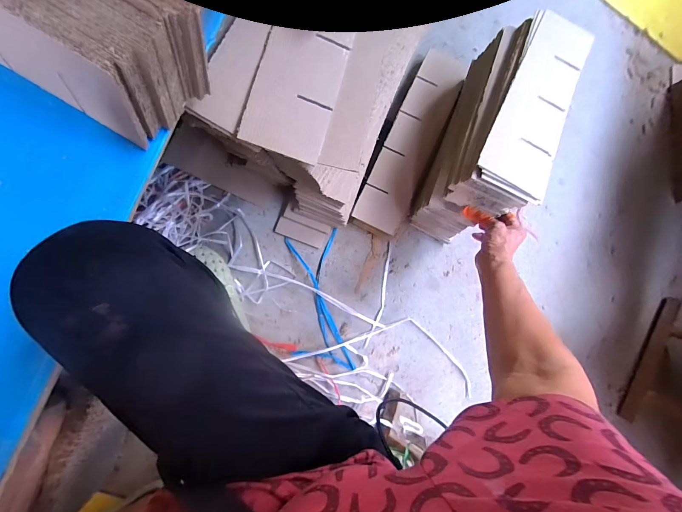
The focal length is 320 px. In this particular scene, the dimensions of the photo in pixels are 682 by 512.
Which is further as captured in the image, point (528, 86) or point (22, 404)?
point (528, 86)

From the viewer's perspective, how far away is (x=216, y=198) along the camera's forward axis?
0.658 metres

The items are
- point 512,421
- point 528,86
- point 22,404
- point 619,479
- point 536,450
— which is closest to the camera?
point 619,479

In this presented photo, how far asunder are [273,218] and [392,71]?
0.362 m

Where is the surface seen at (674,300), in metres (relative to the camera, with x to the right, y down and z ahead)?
(0.822, 0.110, 0.784)

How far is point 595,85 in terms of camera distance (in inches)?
33.03

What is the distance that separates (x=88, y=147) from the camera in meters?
0.363

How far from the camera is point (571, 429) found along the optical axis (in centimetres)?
22.5

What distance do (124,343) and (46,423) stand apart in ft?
1.112

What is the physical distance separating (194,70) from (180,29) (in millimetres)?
42

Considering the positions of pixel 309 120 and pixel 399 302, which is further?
pixel 399 302

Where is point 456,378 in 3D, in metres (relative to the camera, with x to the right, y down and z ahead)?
(0.255, 0.271, 0.706)

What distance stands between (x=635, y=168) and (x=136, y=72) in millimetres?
1043

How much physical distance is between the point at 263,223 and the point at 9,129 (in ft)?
1.268

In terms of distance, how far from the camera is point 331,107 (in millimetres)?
419

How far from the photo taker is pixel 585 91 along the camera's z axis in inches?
33.26

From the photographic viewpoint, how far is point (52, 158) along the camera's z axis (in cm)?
36.0

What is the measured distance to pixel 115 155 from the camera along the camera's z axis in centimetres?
36.5

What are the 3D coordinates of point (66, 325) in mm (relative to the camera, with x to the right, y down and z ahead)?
(-170, 43, 197)

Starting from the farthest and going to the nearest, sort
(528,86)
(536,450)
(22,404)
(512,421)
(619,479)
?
(528,86) → (22,404) → (512,421) → (536,450) → (619,479)

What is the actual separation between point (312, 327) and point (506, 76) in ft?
1.922

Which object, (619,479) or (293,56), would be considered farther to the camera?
(293,56)

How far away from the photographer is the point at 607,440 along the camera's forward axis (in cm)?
21.3
